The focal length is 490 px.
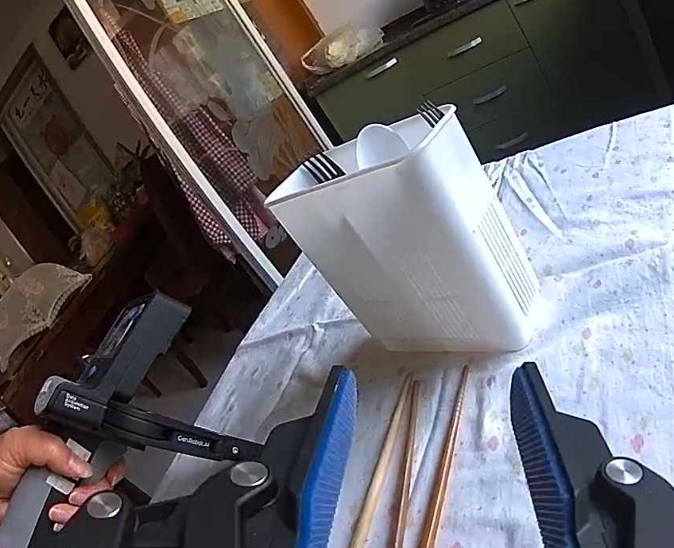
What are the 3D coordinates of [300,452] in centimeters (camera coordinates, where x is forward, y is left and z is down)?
(9.1, 0.8, 3.4)

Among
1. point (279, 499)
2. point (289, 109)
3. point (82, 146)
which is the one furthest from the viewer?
point (82, 146)

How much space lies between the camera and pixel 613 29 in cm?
145.8

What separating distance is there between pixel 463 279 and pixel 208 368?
7.504ft

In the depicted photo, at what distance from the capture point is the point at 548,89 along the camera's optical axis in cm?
169.2

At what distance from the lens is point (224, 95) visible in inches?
59.56

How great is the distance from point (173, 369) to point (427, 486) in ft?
8.689

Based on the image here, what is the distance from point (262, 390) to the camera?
18.53 inches

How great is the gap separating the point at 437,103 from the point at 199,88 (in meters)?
0.944

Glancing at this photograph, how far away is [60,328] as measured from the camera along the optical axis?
5.494 ft

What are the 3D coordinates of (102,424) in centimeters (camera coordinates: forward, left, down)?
(26.9, 14.8, 9.1)

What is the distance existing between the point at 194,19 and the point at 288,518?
1.751 meters

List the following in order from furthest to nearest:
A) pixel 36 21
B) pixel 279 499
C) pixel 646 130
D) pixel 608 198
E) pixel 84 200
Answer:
pixel 84 200
pixel 36 21
pixel 646 130
pixel 608 198
pixel 279 499

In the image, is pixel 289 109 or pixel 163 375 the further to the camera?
pixel 163 375

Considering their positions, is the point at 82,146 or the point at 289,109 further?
the point at 82,146

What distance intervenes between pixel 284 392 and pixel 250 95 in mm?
1418

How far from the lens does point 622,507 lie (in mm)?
63

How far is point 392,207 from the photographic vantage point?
10.54 inches

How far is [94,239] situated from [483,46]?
6.472 feet

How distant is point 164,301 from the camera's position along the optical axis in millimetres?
318

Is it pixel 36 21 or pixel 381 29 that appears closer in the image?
pixel 381 29

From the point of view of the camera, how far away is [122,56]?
1.148 meters

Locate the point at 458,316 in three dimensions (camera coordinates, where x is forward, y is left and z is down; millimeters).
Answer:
(309, -78, 27)
